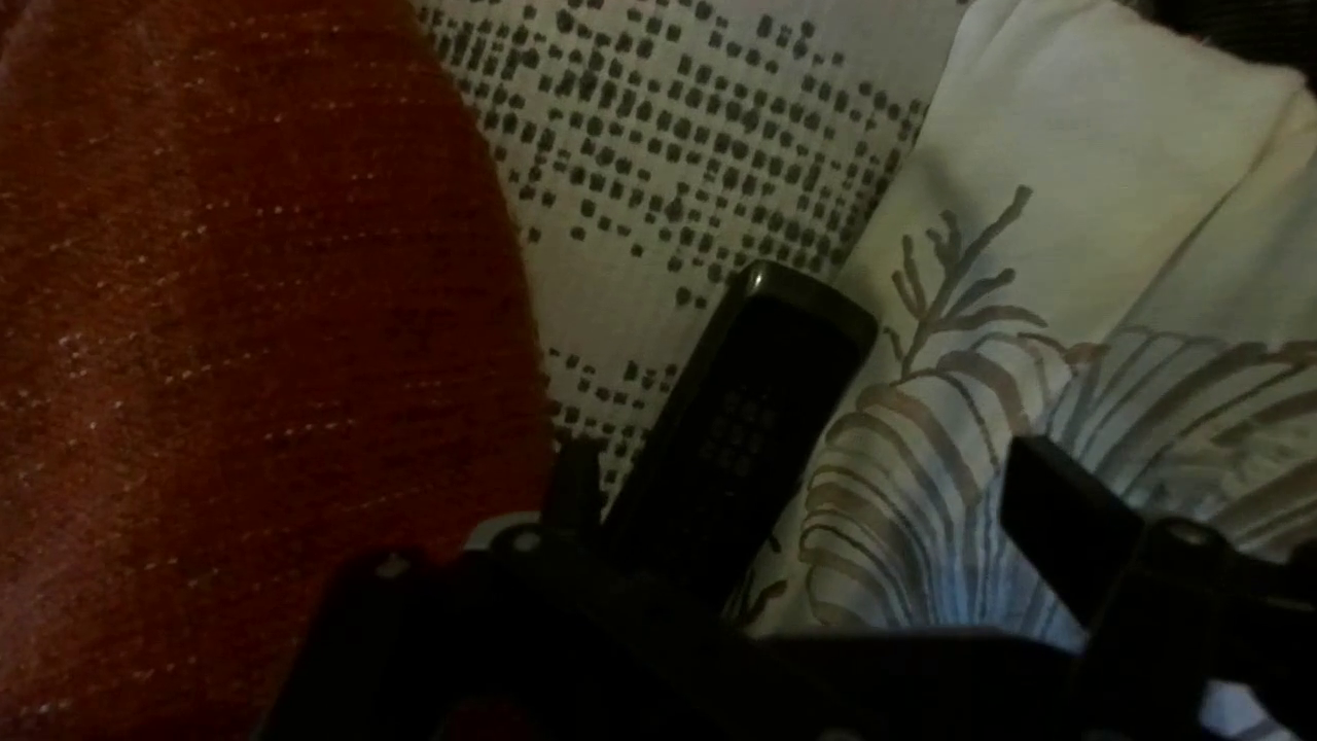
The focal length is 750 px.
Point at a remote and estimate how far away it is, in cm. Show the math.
Location: (737, 436)
Edges: (671, 395), (803, 468)
Size in the image = sqrt((803 - 671)**2 + (468 - 395)**2) = 151 px
Physical size ~ 5.3 cm
Depth = focal length * physical size / size in the image = 750 * 5.3 / 151 = 26.3 cm
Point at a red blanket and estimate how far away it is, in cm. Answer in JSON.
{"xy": [277, 308], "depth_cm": 18.6}
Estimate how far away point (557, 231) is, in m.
0.252
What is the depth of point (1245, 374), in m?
0.166
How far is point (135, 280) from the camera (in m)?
0.188
